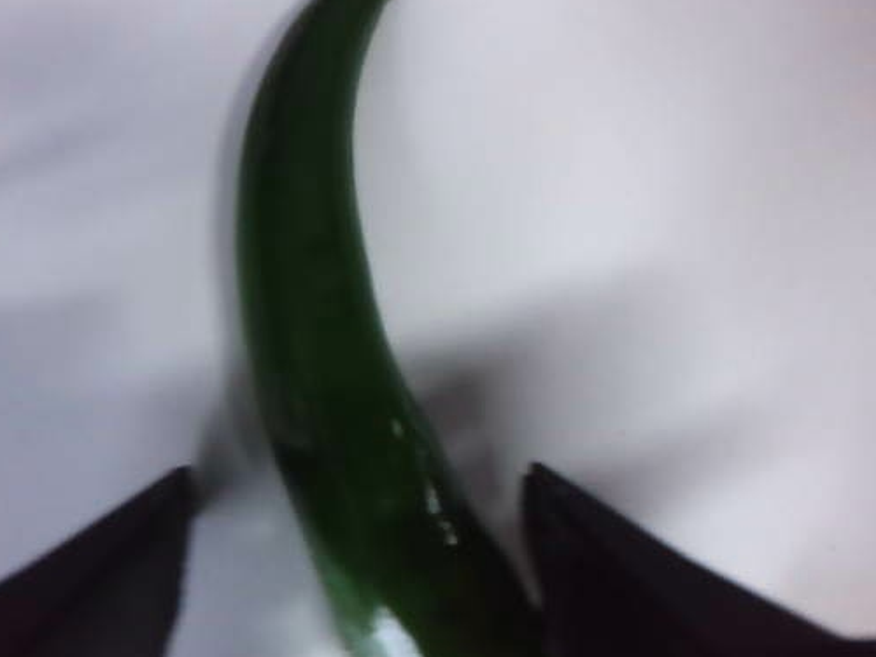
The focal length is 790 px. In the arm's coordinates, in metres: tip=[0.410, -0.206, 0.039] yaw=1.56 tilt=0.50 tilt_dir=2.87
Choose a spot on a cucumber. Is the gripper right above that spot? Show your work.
Cucumber: at (354, 438)
Where the gripper would land: (357, 493)
Gap right in the picture ~ -0.002 m
Gap up in the picture ~ 0.009 m
Picture right, in the arm's axes = (cos(yaw), sin(yaw)) = (cos(1.56), sin(1.56)) = (0.011, 1.000)
Picture up, in the arm's axes = (-sin(yaw), cos(yaw)) = (-1.000, 0.011)
Move = gap right * picture right + gap up * picture up = -0.002 * (0.011, 1.000) + 0.009 * (-1.000, 0.011) = (-0.009, -0.002) m
New position = tip + move = (0.410, -0.206) + (-0.009, -0.002) = (0.401, -0.208) m
Distance to move = sqrt((-0.009)**2 + (-0.002)**2) = 0.009 m
Lined up (within 0.02 m)? 0.009 < 0.02, so yes
